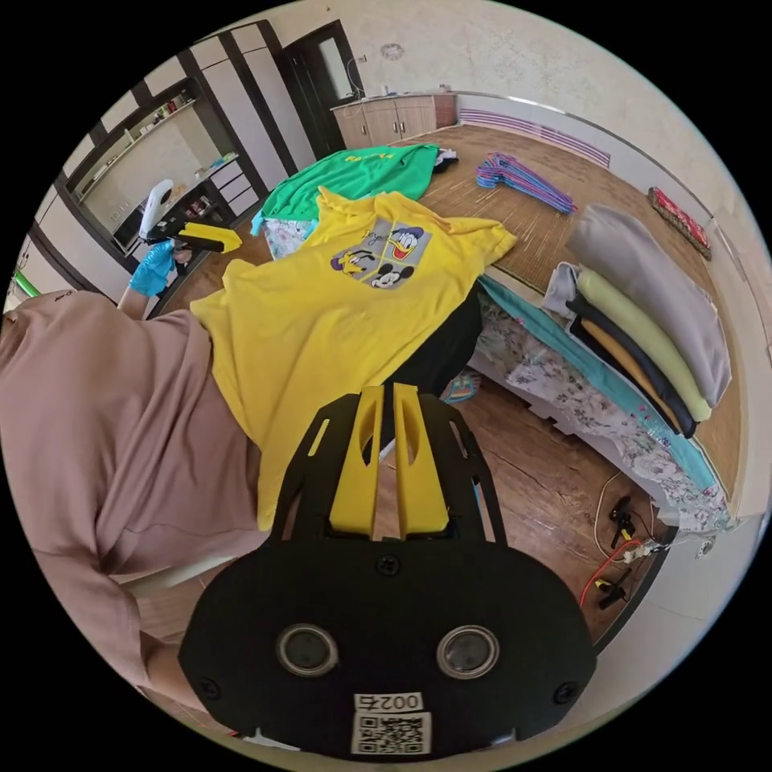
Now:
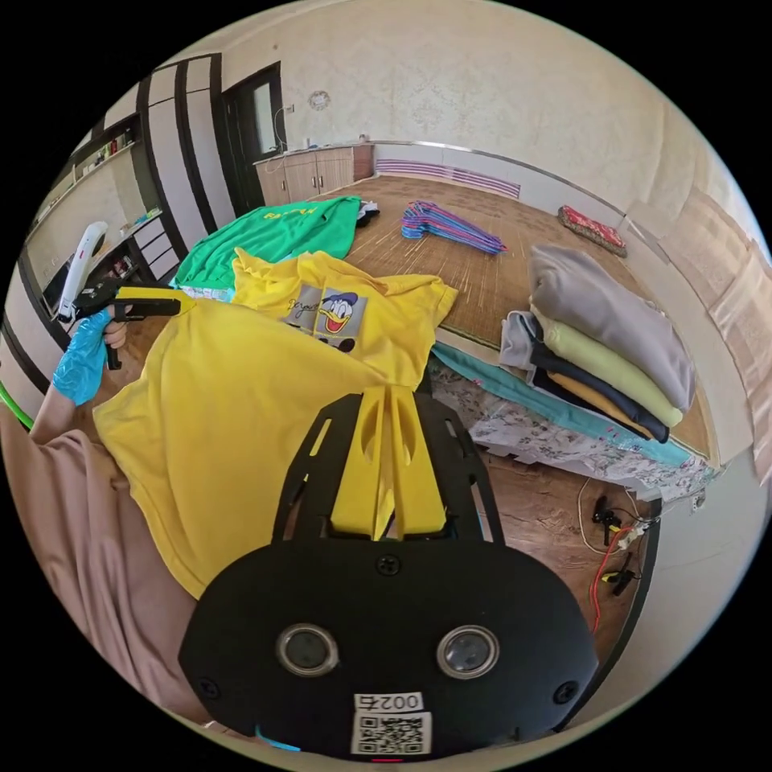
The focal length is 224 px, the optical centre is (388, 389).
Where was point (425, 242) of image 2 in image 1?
[498, 192]
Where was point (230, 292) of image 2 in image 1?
[314, 223]
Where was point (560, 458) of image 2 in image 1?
[592, 428]
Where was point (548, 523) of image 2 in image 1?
[567, 500]
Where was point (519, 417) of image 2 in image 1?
[557, 368]
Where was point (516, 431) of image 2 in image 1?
[554, 385]
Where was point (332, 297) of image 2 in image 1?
[401, 230]
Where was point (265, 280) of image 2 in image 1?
[346, 213]
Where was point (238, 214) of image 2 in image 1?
[319, 156]
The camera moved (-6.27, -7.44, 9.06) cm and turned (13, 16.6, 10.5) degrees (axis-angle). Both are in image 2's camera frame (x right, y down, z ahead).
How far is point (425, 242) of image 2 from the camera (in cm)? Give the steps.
Match in image 1: (498, 192)
Lens distortion: too large to triangulate
Depth ≈ 78.2 cm
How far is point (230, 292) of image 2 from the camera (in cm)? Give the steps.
Match in image 1: (314, 223)
Lens distortion: too large to triangulate
Depth ≈ 56.1 cm
